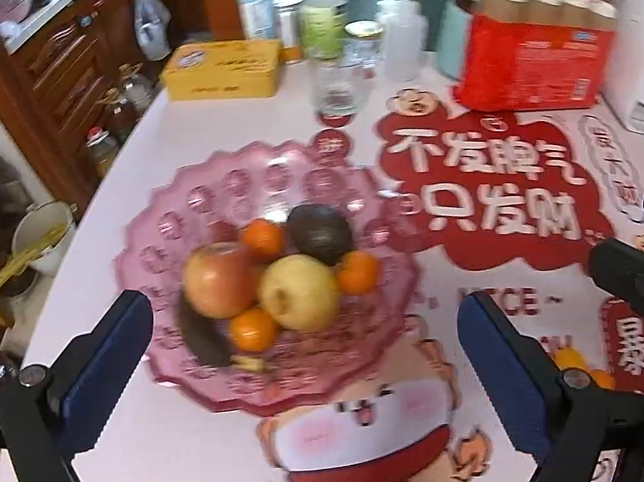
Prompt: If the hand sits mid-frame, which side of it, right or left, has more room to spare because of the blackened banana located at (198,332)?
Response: Right

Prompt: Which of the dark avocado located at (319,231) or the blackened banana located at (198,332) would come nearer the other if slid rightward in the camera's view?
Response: The blackened banana

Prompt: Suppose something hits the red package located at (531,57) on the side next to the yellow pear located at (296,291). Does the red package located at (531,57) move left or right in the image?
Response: Right

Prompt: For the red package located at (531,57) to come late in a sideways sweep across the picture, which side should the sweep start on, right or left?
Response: Left

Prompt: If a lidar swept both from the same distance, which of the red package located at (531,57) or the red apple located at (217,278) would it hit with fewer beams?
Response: The red apple

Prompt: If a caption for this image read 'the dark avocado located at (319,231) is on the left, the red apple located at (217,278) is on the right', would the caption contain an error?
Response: Yes

